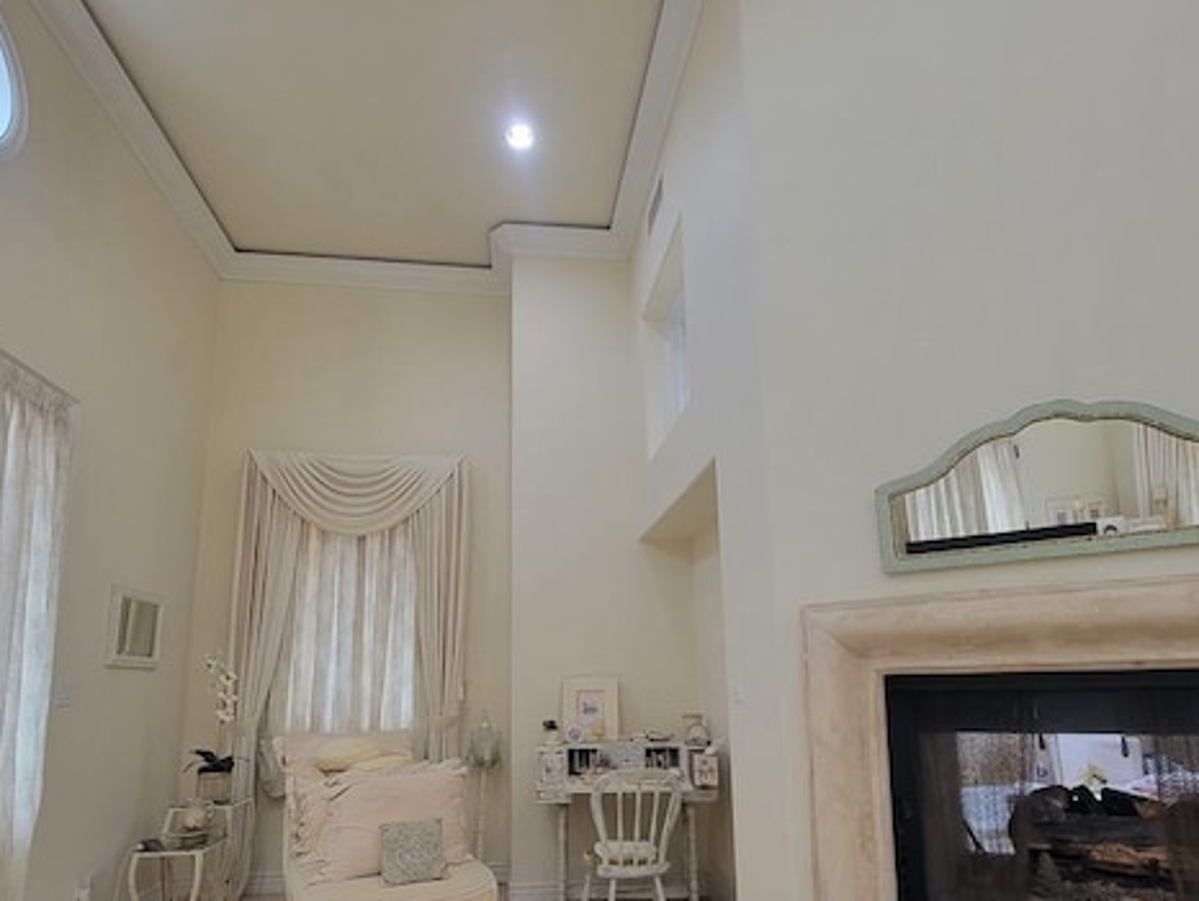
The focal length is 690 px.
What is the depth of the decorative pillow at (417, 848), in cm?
289.6
